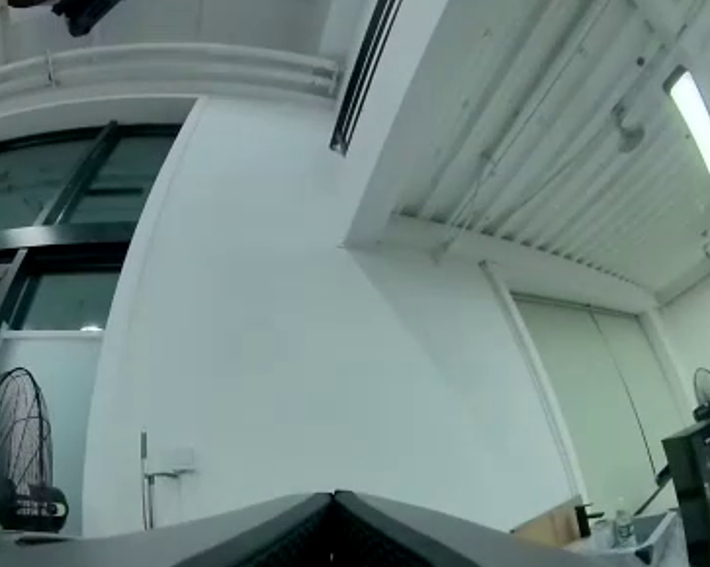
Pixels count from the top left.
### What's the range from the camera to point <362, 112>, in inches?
Approximately 63.8 inches.

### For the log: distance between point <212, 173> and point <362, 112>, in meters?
Approximately 1.062 meters.

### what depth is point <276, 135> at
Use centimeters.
Approximately 254.7 centimeters.

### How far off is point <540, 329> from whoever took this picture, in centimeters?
Approximately 234.4 centimeters.

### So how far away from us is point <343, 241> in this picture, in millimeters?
Approximately 1788 millimeters.

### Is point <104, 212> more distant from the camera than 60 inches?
Yes.

